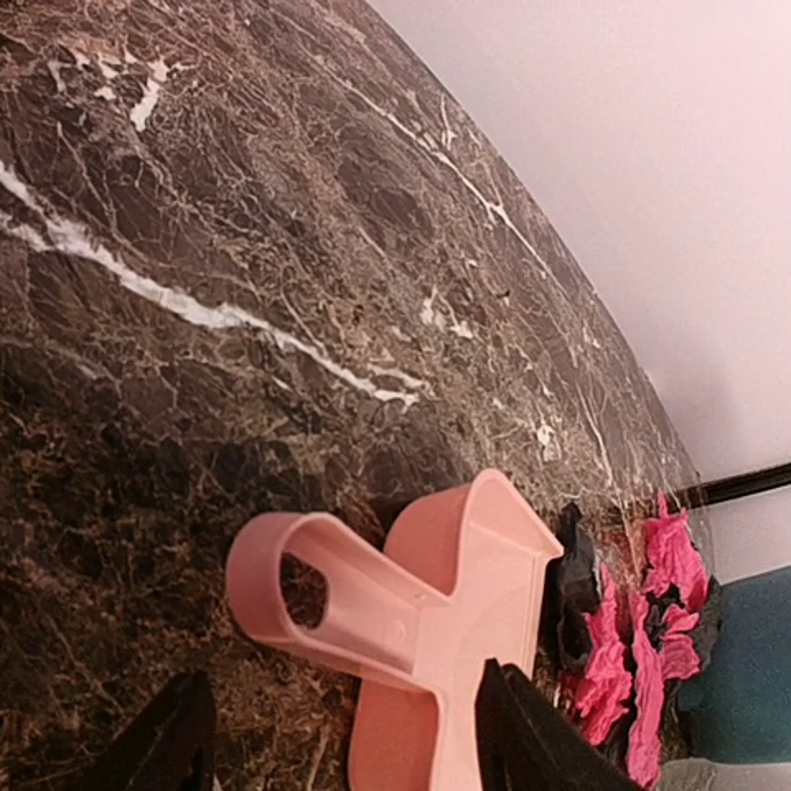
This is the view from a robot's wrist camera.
In a pixel editor, which arrow, right or left, would you hold to drag a marker placed on the dustpan located at (x=419, y=610) over to the pink scrap located at (x=602, y=691)? -> Right.
If x-coordinates increased from the right edge toward the left edge, would the dustpan located at (x=419, y=610) have a lower x-coordinate than the pink scrap located at (x=602, y=691)? -> No.
